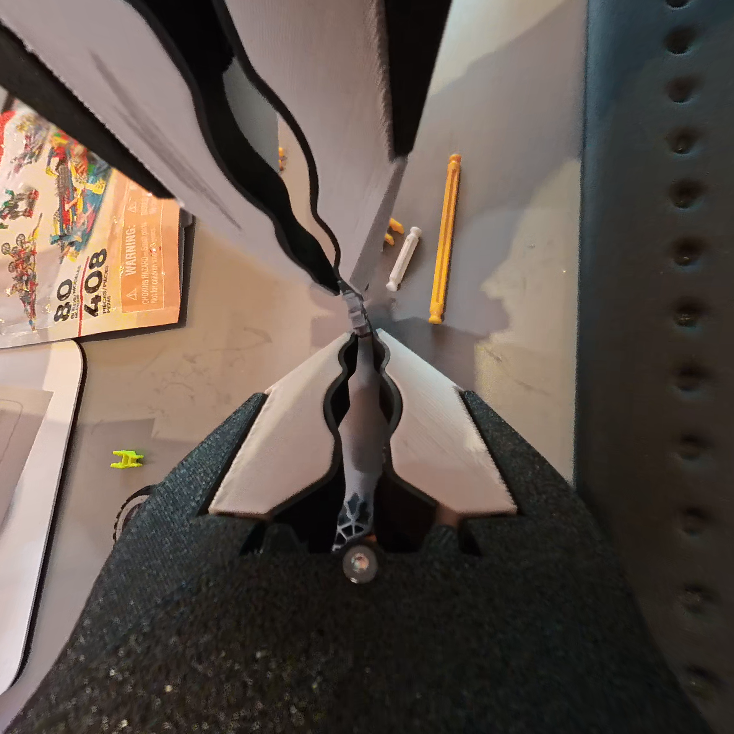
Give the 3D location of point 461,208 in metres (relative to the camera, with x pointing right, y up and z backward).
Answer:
(0.047, 0.079, -0.154)

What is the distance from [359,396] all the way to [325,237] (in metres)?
0.088

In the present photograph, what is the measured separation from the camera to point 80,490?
7.72 inches

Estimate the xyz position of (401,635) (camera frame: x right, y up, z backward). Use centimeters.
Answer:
(0.5, -3.8, -4.3)

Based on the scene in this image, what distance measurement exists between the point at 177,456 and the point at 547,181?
0.241 meters

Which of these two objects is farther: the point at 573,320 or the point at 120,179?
the point at 120,179

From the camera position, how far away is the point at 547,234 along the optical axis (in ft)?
0.458

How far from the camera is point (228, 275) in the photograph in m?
0.191

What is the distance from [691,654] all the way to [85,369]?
32.6cm

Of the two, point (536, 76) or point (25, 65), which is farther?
point (536, 76)

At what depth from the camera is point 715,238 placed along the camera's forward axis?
10.4 cm

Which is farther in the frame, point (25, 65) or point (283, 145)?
point (283, 145)

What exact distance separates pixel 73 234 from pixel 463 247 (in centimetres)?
28.7

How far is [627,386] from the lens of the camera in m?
0.107

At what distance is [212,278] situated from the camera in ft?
0.636

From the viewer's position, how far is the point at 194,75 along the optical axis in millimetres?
58

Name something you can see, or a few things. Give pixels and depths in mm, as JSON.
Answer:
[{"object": "grey rod", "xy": [359, 417], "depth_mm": 151}]

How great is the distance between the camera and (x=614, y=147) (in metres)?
0.123
